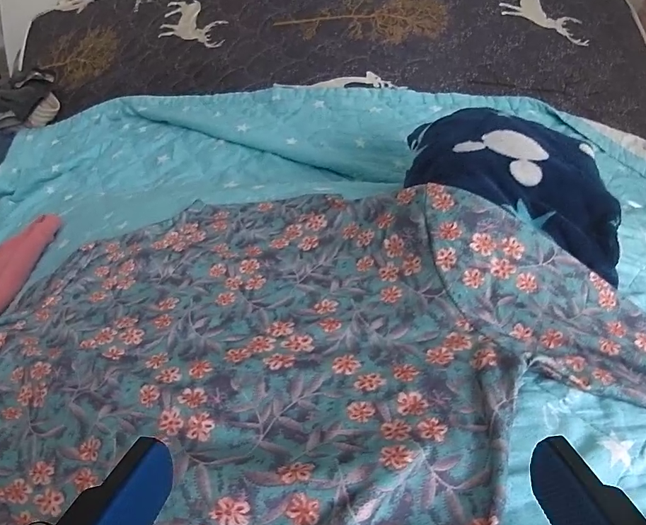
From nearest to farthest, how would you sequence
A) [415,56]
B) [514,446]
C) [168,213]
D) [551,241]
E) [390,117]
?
[514,446] → [551,241] → [168,213] → [390,117] → [415,56]

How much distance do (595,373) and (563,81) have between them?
87.7cm

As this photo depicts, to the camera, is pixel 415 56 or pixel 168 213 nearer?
pixel 168 213

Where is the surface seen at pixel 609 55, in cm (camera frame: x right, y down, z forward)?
(71.7, -56.5, 85.9)

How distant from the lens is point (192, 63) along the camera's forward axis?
3.390 feet

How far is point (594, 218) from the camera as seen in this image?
0.327m

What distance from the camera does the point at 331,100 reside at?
2.750ft

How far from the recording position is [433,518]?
176 millimetres

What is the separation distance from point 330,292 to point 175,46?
1047 millimetres

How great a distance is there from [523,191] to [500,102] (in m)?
0.590

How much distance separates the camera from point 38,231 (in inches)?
21.59

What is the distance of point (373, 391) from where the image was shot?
0.808ft

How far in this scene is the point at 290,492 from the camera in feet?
0.624

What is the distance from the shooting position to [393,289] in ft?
1.097

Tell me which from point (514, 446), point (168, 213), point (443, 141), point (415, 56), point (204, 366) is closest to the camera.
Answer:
point (514, 446)

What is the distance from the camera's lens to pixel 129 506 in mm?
79

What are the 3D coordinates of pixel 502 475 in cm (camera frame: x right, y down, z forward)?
(9.0, 10.6, 18.8)

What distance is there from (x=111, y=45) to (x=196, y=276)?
1.107 metres

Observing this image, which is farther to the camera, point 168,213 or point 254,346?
point 168,213

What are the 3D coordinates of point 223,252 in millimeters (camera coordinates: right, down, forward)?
(-95, -11, 412)

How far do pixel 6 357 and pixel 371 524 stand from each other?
0.306 m

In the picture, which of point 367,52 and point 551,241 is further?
point 367,52

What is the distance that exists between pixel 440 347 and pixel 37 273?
511 millimetres
